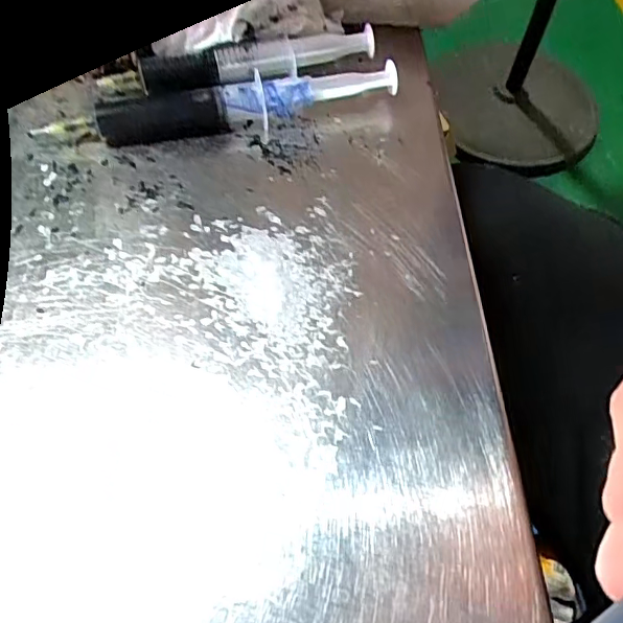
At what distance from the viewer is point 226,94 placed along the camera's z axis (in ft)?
0.91

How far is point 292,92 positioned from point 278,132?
20 millimetres

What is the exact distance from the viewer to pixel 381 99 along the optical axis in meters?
0.30

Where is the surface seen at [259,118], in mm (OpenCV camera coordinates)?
(-25, -94, 283)

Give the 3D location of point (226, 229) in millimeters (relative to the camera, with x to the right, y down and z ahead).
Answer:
(-38, -36, 258)

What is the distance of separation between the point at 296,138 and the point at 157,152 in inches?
2.66

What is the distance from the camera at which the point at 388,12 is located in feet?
1.11

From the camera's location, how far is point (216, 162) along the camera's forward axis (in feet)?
0.92

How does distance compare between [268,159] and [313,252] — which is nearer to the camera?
[313,252]

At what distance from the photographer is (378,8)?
1.118 ft

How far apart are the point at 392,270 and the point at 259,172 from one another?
0.08m

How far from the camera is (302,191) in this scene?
272 mm

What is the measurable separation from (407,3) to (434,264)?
7.06 inches

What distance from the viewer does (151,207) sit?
0.864 ft

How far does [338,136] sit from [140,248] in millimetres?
112

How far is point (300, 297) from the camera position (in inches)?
9.49

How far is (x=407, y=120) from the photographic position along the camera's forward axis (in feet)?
1.00

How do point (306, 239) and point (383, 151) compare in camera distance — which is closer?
point (306, 239)

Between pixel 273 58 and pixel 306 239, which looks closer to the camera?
pixel 306 239

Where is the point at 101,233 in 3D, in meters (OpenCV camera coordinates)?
(-0.092, -0.034, 0.255)

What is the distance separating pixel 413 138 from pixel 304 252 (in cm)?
9.7
